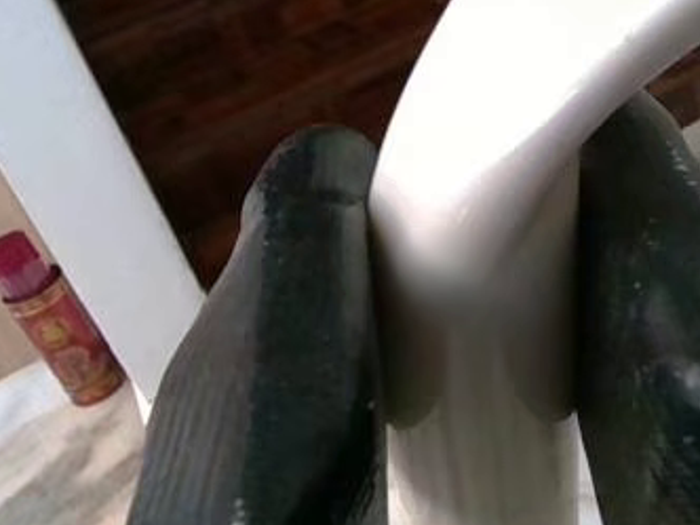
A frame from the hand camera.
Depth reading at pixel (x=129, y=207), in cm?
Answer:
106.5 centimeters
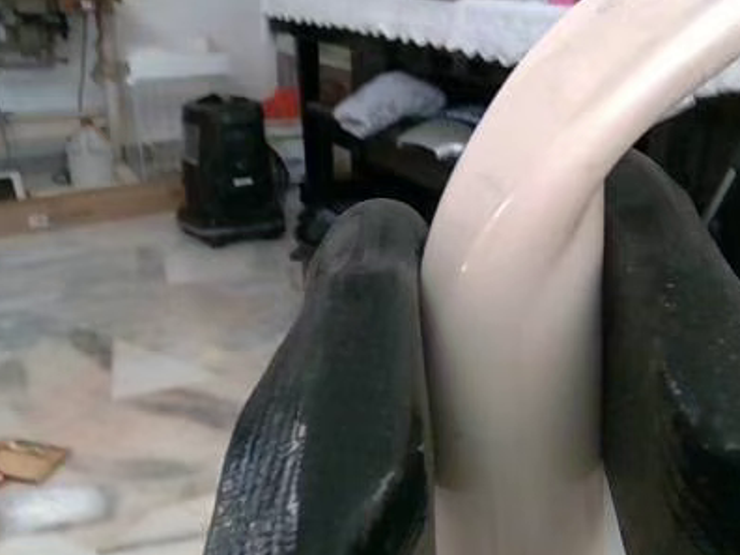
Depth reading at pixel (x=555, y=477), in cm?
Answer:
8.1 centimeters
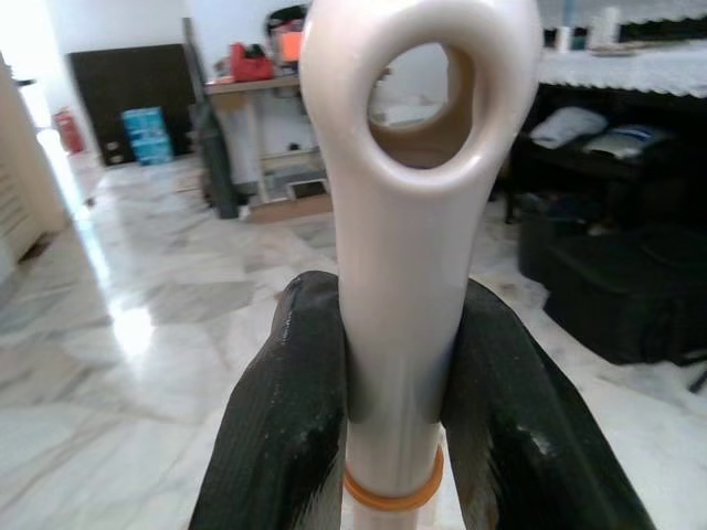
Depth reading at pixel (x=358, y=491), in cm?
Answer:
9.5 centimeters
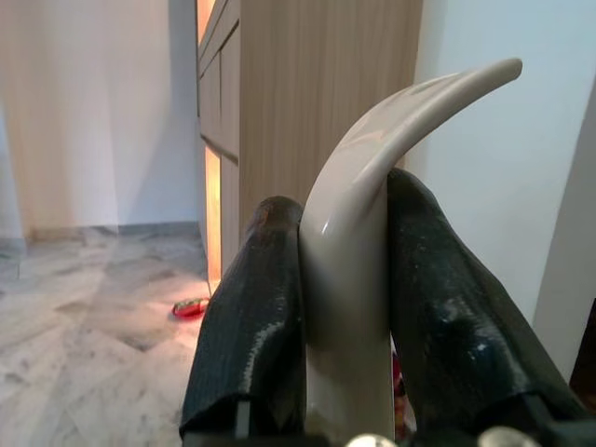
Depth reading at pixel (x=430, y=25), in cm?
Answer:
88.3 centimeters
